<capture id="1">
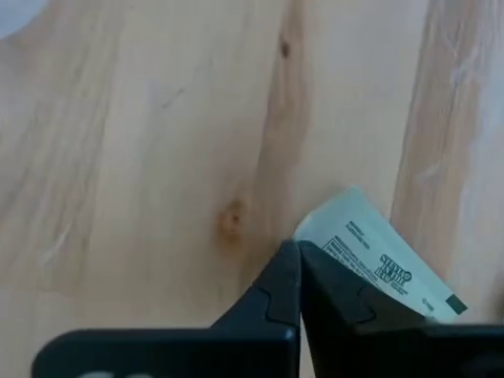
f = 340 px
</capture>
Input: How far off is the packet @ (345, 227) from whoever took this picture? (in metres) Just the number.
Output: 0.108
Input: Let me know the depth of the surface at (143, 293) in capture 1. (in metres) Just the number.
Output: 0.102
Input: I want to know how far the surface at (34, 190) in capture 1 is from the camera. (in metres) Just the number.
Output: 0.096
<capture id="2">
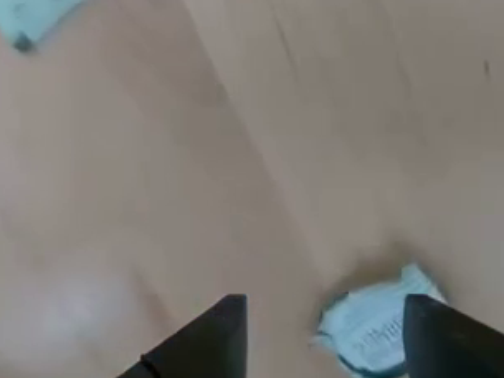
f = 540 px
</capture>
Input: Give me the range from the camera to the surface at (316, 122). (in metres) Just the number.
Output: 0.155
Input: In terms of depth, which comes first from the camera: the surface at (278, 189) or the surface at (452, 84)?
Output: surface at (452, 84)
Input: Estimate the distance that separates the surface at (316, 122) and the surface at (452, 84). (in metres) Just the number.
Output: 0.038
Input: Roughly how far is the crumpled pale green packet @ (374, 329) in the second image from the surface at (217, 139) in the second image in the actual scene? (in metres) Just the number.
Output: 0.080
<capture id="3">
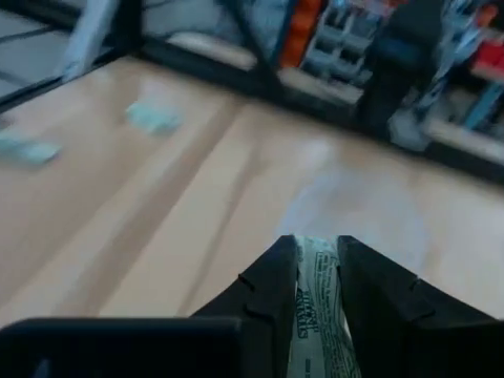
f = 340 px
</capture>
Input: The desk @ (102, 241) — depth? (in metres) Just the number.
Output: 0.242
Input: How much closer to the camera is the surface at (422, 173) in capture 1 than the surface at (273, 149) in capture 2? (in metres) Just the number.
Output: 0.052
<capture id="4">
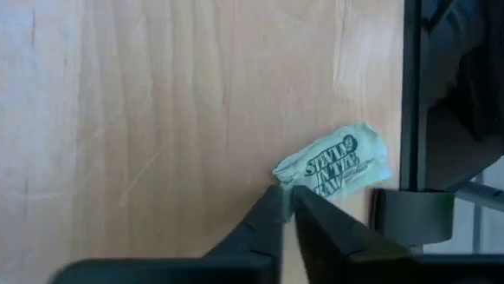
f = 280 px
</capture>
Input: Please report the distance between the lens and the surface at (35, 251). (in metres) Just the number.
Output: 0.067
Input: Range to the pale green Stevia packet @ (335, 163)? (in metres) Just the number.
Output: 0.097
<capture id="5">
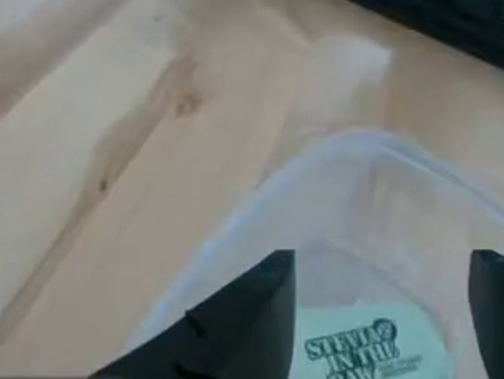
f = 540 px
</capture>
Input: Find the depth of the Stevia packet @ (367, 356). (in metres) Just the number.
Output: 0.168
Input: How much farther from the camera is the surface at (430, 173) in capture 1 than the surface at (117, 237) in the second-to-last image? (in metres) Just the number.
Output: 0.036
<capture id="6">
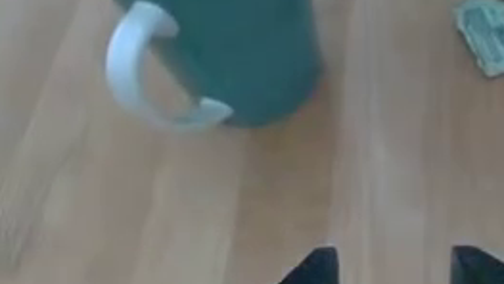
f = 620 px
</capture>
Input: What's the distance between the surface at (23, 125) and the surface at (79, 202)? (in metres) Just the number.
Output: 0.075
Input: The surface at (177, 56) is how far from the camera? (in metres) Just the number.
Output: 0.288
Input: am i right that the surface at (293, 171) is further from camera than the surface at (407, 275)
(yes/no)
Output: Yes.
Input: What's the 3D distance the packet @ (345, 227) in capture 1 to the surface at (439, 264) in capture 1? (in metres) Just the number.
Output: 0.037
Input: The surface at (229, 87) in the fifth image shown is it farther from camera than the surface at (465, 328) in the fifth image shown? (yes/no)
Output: Yes.
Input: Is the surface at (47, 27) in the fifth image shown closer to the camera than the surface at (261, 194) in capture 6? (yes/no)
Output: Yes.
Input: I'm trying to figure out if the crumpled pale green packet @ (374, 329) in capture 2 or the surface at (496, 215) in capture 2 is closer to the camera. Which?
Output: surface at (496, 215) in capture 2
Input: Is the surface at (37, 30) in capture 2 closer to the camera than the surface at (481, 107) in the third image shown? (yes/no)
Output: Yes.
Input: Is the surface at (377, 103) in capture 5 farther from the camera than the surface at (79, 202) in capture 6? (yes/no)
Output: No.
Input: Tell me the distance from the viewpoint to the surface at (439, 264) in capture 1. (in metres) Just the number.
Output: 0.114
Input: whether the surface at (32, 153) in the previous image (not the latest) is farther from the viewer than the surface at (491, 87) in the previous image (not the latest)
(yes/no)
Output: No.
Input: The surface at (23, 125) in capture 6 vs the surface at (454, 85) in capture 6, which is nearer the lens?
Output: surface at (454, 85) in capture 6
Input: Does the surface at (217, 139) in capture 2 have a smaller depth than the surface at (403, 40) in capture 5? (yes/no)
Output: Yes.
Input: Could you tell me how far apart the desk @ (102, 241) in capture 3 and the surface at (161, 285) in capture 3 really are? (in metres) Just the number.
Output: 0.054
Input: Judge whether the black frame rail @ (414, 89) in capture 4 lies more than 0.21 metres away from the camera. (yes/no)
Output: No.
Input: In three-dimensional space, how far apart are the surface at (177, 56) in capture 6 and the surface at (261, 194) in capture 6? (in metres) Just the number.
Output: 0.080
